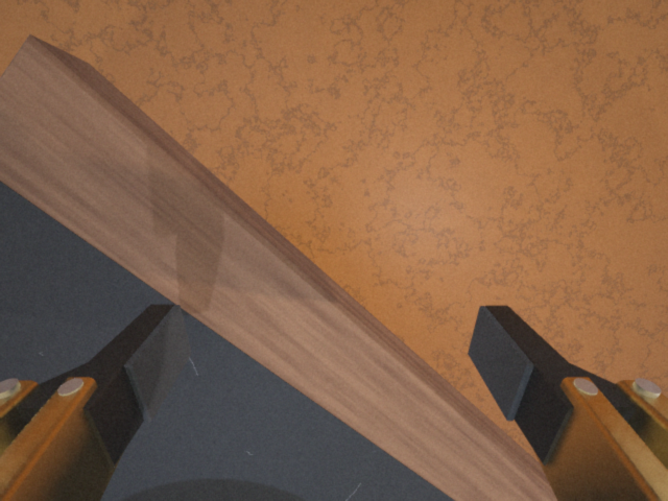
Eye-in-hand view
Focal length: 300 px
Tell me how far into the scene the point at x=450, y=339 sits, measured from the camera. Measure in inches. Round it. Approx. 36 inches.
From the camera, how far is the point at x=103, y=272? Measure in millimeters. Approx. 114 millimeters.
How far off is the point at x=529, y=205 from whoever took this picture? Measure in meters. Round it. Approx. 0.81 meters.
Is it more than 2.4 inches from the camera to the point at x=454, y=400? Yes.
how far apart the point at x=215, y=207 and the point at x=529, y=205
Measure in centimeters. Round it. Approx. 92 centimeters.
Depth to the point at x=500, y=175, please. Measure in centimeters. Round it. Approx. 79 centimeters.
